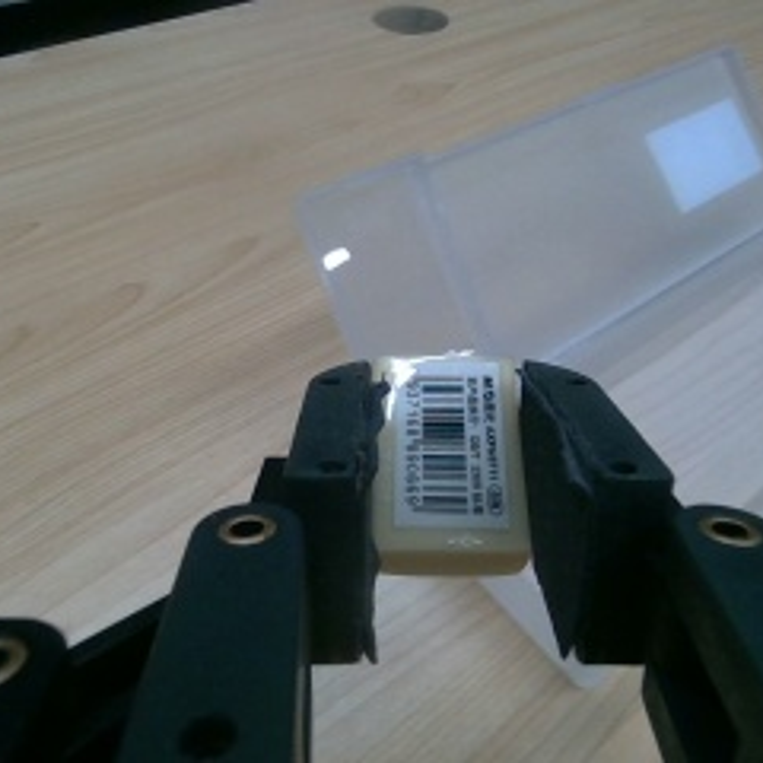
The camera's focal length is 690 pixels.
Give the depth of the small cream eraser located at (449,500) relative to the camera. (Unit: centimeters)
8.6 centimeters

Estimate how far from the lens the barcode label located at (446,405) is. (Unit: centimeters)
9.6 centimeters

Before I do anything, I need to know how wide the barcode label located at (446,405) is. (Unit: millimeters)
13 millimeters

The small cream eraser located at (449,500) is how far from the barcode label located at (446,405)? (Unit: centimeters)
1.5 centimeters

